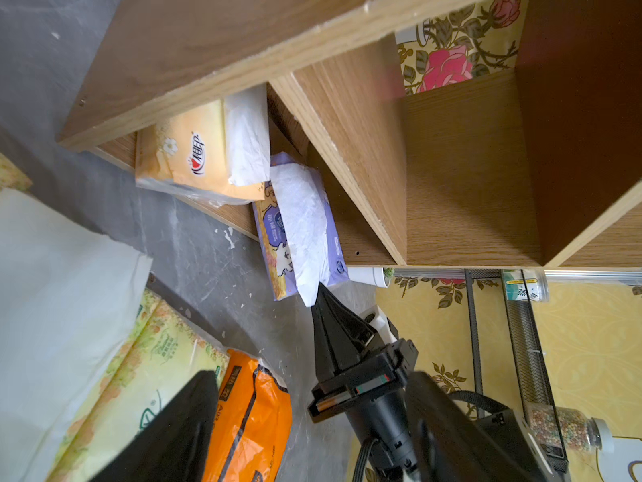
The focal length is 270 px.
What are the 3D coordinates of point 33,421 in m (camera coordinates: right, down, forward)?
(-0.127, 0.075, 0.114)

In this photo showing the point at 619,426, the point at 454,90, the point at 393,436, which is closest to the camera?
the point at 393,436

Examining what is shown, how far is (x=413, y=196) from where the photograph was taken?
0.39 m

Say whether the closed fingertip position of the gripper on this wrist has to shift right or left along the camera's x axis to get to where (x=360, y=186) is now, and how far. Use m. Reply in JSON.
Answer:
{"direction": "right", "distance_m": 0.031}

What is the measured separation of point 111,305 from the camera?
14.1 cm

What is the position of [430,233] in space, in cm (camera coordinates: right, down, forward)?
(14.2, -1.0, 36.1)

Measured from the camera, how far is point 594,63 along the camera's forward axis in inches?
7.25

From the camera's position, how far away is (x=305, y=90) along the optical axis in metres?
0.11

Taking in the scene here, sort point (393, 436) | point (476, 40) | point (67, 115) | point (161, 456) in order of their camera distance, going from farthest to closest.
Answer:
point (476, 40)
point (393, 436)
point (67, 115)
point (161, 456)

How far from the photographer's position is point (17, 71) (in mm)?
147

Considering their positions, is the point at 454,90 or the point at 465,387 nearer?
the point at 454,90

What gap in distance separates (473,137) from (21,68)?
449 mm

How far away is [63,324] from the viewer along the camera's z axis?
0.12 meters

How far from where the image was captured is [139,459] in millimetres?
60

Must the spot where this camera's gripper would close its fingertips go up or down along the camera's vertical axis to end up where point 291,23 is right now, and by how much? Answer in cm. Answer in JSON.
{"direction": "up", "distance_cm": 11.9}

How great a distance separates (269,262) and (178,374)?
118 mm

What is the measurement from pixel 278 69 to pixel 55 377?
164mm

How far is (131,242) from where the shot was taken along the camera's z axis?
0.676 feet

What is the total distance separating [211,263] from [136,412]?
0.470 ft

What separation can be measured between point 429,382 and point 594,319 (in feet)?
3.03

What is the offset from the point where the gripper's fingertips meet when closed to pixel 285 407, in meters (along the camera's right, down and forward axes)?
(-0.030, 0.102, 0.166)

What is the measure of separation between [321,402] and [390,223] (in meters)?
0.17

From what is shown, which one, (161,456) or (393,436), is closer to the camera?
(161,456)

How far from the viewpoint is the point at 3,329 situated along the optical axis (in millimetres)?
106

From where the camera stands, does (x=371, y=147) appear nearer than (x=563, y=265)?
Yes

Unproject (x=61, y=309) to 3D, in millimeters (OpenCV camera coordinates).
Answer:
(-126, 31, 124)

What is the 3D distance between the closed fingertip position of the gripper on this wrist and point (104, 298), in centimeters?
12.0
